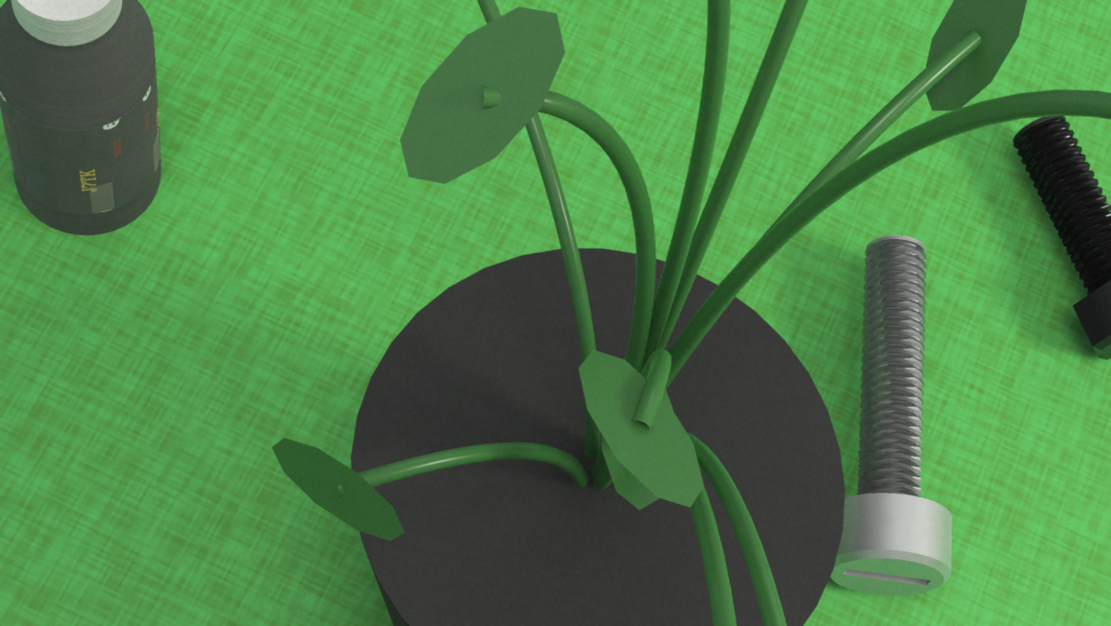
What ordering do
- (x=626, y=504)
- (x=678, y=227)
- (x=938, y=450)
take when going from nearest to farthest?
(x=678, y=227) → (x=626, y=504) → (x=938, y=450)

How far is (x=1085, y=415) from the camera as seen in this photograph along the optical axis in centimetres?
69.9

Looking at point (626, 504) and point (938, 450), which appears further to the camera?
point (938, 450)

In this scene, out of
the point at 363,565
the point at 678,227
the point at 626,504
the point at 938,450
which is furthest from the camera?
the point at 938,450

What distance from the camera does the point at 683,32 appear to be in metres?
0.739

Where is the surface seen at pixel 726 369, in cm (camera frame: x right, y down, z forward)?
(4.5, 1.5, 56.1)

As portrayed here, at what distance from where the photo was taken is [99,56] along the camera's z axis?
597 millimetres

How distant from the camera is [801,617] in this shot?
536mm

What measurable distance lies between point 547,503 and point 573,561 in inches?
0.64

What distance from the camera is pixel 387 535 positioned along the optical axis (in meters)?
0.470

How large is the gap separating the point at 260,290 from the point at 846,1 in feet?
0.765

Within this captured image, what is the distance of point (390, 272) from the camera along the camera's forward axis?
68.6cm

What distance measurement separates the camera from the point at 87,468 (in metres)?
0.645

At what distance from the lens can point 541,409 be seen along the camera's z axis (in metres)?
0.549

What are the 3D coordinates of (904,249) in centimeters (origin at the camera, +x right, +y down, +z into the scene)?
(11.1, -2.0, 68.4)

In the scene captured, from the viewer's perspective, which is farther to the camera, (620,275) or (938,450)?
(938,450)

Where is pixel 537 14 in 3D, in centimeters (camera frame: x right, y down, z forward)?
(-0.3, -4.8, 34.9)

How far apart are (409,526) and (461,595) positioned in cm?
2.2

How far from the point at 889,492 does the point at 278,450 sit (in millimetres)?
234

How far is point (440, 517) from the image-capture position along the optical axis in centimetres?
53.4

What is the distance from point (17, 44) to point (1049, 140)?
335mm

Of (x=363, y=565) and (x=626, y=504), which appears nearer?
(x=626, y=504)

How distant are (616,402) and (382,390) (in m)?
0.152
